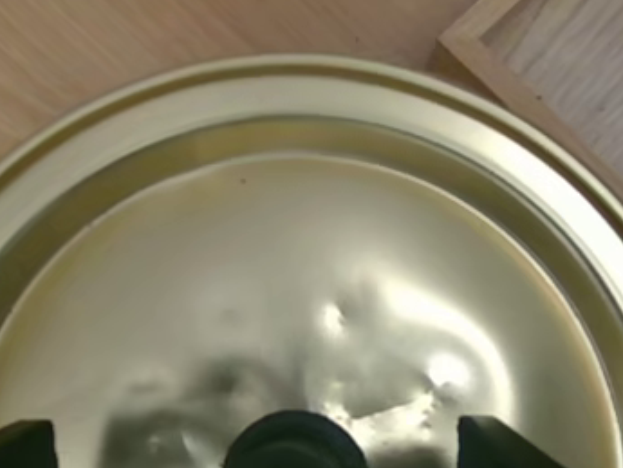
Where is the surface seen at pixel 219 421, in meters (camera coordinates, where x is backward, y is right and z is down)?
(-0.133, -0.017, 0.036)

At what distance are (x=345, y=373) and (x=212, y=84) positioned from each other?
0.208 ft

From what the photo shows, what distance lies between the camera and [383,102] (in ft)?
0.471

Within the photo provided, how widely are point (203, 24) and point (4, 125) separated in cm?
6.9

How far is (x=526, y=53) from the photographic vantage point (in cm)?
21.1

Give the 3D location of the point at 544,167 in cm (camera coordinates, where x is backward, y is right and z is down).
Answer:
(-14.1, 4.7, -1.3)

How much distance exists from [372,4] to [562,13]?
0.058 meters

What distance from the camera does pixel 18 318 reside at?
0.143m

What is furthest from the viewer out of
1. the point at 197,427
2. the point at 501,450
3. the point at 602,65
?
the point at 602,65

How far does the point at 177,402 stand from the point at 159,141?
0.052m

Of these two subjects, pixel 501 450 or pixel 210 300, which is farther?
pixel 210 300

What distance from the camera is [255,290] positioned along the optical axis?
0.141 m

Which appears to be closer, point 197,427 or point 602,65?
point 197,427

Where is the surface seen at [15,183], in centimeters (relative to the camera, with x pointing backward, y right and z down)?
(-14.1, -5.9, -1.0)

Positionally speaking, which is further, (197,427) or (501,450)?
(197,427)

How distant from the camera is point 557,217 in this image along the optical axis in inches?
5.53

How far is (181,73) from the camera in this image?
0.472ft

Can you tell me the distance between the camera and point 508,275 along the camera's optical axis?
142 millimetres

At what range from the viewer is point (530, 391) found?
0.137 m

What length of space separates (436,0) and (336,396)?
142 mm

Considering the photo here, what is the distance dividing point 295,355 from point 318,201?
3.2 centimetres

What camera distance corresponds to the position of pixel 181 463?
0.435 ft

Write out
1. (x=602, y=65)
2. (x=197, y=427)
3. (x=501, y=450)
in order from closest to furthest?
1. (x=501, y=450)
2. (x=197, y=427)
3. (x=602, y=65)
